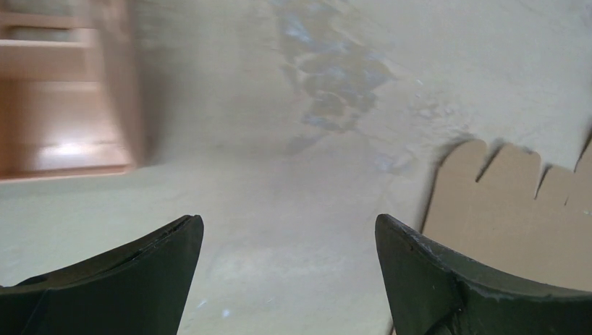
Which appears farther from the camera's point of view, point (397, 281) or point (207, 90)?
point (207, 90)

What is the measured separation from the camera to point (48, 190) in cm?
21.2

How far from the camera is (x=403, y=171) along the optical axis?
0.931ft

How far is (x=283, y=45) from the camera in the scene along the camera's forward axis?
244 mm

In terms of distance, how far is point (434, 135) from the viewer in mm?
289

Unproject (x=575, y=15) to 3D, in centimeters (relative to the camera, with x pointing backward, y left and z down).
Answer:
(-32.1, -29.7, -16.1)

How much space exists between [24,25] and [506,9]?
396 millimetres

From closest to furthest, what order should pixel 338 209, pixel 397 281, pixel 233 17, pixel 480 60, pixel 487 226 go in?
1. pixel 397 281
2. pixel 233 17
3. pixel 338 209
4. pixel 480 60
5. pixel 487 226

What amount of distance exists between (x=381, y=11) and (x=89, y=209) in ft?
0.902

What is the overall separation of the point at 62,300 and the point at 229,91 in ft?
0.636

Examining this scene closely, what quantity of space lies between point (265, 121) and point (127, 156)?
0.334ft

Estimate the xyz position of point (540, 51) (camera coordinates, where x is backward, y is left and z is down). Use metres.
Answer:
(-0.313, -0.254, -0.120)

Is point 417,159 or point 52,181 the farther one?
point 417,159

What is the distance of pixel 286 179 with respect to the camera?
0.838 ft

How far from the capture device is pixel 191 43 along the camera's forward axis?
8.94 inches

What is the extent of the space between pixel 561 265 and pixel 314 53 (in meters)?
0.374

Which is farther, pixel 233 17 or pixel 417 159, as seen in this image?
pixel 417 159

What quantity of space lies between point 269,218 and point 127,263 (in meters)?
0.171

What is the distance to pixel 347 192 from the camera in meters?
0.271

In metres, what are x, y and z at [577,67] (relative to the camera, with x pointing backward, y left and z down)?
(-0.328, -0.307, -0.109)

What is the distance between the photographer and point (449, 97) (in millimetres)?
289

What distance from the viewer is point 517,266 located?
0.333m

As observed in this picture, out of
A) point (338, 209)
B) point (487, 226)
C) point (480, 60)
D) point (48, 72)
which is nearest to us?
point (48, 72)
